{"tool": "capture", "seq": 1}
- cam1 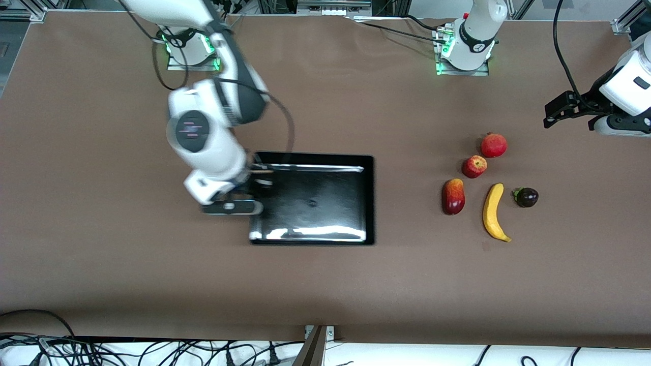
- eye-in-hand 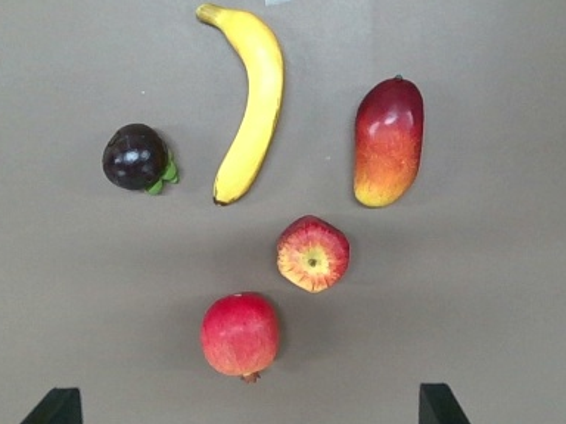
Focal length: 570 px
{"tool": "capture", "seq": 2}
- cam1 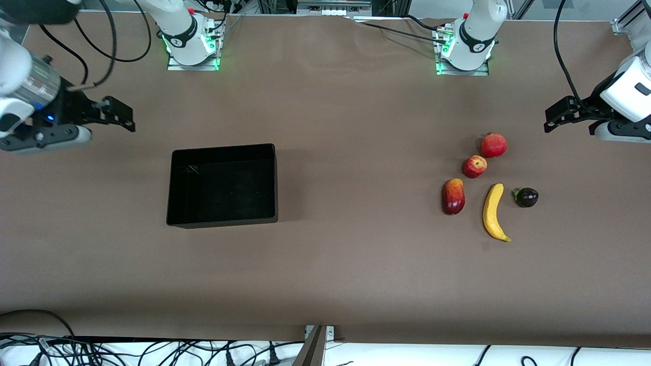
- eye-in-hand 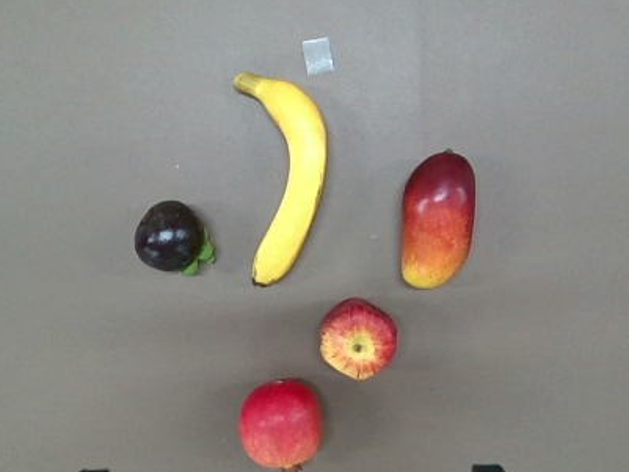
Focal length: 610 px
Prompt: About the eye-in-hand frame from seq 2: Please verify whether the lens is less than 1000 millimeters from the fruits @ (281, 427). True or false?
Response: True.

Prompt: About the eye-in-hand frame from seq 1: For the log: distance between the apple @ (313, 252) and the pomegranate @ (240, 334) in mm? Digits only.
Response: 104

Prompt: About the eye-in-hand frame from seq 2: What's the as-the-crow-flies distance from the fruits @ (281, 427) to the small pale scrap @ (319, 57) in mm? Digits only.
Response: 333

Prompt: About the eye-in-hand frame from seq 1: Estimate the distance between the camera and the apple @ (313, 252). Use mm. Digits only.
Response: 524

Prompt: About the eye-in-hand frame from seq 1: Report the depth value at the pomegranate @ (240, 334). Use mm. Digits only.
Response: 542

